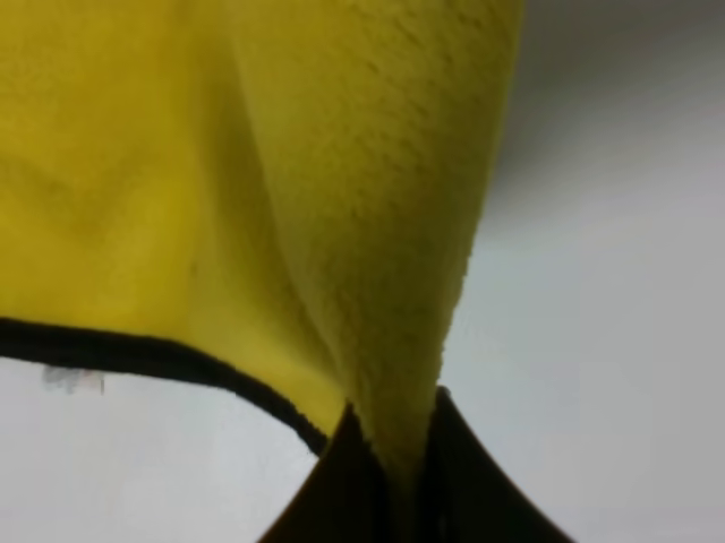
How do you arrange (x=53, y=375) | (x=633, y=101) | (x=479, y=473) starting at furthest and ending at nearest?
(x=53, y=375) → (x=633, y=101) → (x=479, y=473)

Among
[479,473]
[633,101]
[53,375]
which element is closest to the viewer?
[479,473]

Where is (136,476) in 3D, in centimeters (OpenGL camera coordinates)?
(-8.1, -7.5, -25.0)

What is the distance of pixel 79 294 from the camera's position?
227 mm

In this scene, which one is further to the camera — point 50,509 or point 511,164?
point 50,509

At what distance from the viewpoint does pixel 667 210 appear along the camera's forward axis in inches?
8.60

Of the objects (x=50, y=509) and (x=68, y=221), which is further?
(x=50, y=509)

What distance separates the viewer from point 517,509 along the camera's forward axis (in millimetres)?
76

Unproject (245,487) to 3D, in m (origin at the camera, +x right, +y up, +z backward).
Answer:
(-0.041, -0.078, -0.248)

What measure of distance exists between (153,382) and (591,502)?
158mm

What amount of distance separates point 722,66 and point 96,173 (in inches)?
7.54

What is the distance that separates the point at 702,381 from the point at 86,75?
215 millimetres

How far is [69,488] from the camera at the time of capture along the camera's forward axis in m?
0.252

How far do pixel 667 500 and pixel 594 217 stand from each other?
103mm

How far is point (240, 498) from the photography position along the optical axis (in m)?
0.249

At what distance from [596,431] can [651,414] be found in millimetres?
19

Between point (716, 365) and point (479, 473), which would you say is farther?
point (716, 365)

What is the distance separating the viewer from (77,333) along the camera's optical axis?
0.235 m

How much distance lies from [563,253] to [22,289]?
0.176m

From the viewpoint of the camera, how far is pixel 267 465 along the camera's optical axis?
0.246 m

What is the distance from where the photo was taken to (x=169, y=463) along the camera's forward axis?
9.77 inches

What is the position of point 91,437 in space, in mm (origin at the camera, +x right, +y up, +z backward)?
(-96, -60, -248)

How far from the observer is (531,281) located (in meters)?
0.227
